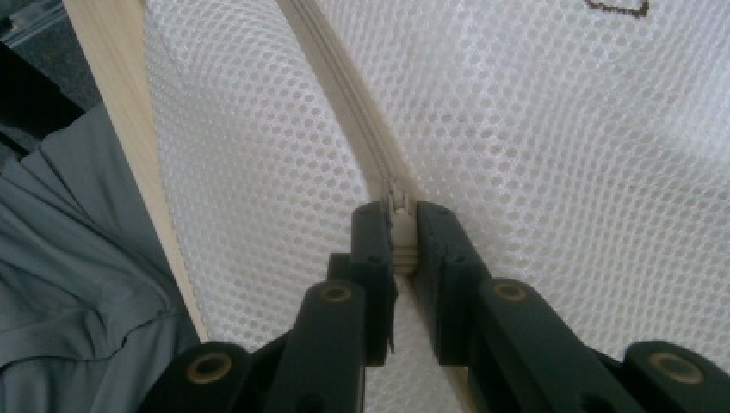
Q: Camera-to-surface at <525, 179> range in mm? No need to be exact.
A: Close to 109 mm.
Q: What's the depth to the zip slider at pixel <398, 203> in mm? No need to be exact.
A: Close to 104 mm.
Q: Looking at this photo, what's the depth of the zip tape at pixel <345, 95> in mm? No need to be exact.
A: Roughly 123 mm from the viewpoint.
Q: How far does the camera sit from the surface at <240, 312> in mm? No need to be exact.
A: 116 mm or so.
